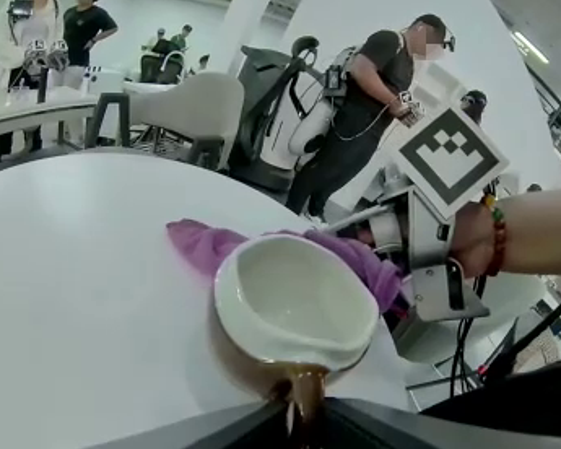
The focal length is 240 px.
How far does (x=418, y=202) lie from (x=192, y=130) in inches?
39.59

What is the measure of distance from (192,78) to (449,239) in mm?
1094

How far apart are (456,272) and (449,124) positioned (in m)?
0.11

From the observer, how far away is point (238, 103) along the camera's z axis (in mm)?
946

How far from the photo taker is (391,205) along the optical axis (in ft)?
0.57

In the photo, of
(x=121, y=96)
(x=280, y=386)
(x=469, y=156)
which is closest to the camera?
(x=280, y=386)

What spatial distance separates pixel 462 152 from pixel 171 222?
0.27m

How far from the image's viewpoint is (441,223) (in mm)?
148

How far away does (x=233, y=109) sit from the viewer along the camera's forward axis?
0.95m

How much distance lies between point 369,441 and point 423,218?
0.14 metres

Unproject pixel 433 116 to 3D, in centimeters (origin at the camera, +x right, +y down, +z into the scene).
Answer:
(10.4, -8.1, 15.3)

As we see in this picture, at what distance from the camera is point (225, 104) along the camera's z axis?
3.107ft

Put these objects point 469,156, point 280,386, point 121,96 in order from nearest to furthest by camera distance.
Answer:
point 280,386
point 469,156
point 121,96

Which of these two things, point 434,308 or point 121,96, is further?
point 121,96

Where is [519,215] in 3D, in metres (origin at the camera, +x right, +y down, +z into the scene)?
(0.186, -0.017, 0.146)

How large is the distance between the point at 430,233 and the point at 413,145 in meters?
0.06

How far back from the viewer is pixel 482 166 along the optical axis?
0.446 feet

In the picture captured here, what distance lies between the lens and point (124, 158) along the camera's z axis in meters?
0.34

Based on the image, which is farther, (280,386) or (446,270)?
(446,270)

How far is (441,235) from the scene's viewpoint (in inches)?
5.84

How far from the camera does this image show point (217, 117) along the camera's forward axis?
0.96m

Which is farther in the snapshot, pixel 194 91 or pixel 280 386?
pixel 194 91

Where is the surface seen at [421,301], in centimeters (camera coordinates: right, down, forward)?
(11.3, 5.8, 17.0)
